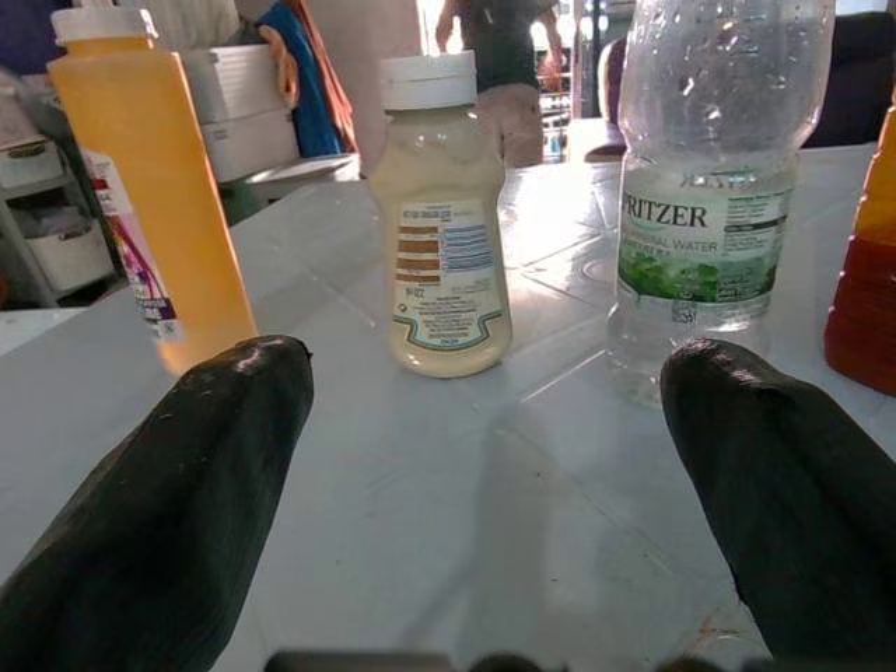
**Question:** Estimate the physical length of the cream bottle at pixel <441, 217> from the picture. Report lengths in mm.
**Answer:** 137

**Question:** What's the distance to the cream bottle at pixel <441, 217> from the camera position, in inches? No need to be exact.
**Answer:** 9

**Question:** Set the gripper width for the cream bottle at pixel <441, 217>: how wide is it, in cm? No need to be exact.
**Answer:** 5

